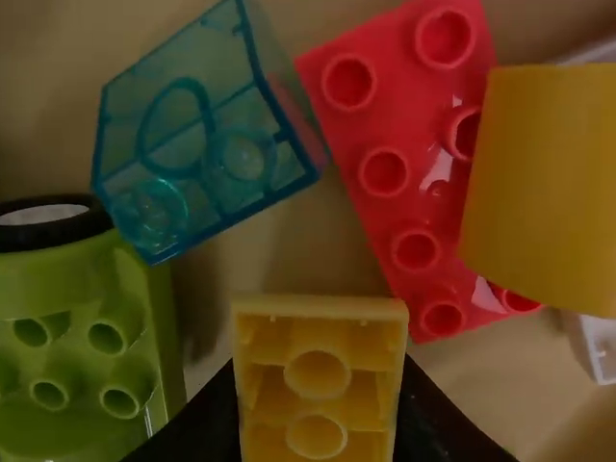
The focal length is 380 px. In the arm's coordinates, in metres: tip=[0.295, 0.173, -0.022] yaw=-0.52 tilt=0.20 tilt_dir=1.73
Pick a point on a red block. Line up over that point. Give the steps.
Red block: pixel (397, 87)
Spot straight below the gripper: (318, 371)
Gap right in the image ≈ 0.016 m
Gap up in the image ≈ 0.065 m
Image right, in the arm's axes = (cos(yaw), sin(yaw)) = (cos(-0.52), sin(-0.52)) = (0.868, -0.497)
Image up, in the arm's axes = (-sin(yaw), cos(yaw)) = (0.497, 0.868)
Move = gap right · image right + gap up · image up = 0.016 · (0.868, -0.497) + 0.065 · (0.497, 0.868) = (0.046, 0.048) m
New position = tip + move = (0.295, 0.173) + (0.046, 0.048) = (0.341, 0.221) m
Distance to move = √(0.046² + 0.048²) = 0.066 m
Lined up to begin with (within 0.02 m)? 0.066 ≥ 0.02, so no
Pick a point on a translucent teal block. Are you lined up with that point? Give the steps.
Translucent teal block: pixel (206, 140)
Spot straight below the gripper: (318, 371)
Gap right in the image ≈ -0.012 m
Gap up in the image ≈ 0.058 m
Image right, in the arm's axes = (cos(yaw), sin(yaw)) = (cos(-0.52), sin(-0.52)) = (0.868, -0.497)
Image up, in the arm's axes = (-sin(yaw), cos(yaw)) = (0.497, 0.868)
Move = gap right · image right + gap up · image up = -0.012 · (0.868, -0.497) + 0.058 · (0.497, 0.868) = (0.018, 0.056) m
New position = tip + move = (0.295, 0.173) + (0.018, 0.056) = (0.313, 0.229) m
Distance to move = √(0.018² + 0.056²) = 0.059 m
Lined up (within 0.02 m)? 0.059 ≥ 0.02, so no
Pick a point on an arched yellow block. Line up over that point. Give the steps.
Arched yellow block: pixel (540, 221)
Spot straight below the gripper: (318, 371)
Gap right in the image ≈ 0.036 m
Gap up in the image ≈ 0.046 m
Image right, in the arm's axes = (cos(yaw), sin(yaw)) = (cos(-0.52), sin(-0.52)) = (0.868, -0.497)
Image up, in the arm's axes = (-sin(yaw), cos(yaw)) = (0.497, 0.868)
Move = gap right · image right + gap up · image up = 0.036 · (0.868, -0.497) + 0.046 · (0.497, 0.868) = (0.054, 0.022) m
New position = tip + move = (0.295, 0.173) + (0.054, 0.022) = (0.349, 0.195) m
Distance to move = √(0.054² + 0.022²) = 0.058 m
Lined up to begin with (within 0.02 m)? 0.058 ≥ 0.02, so no
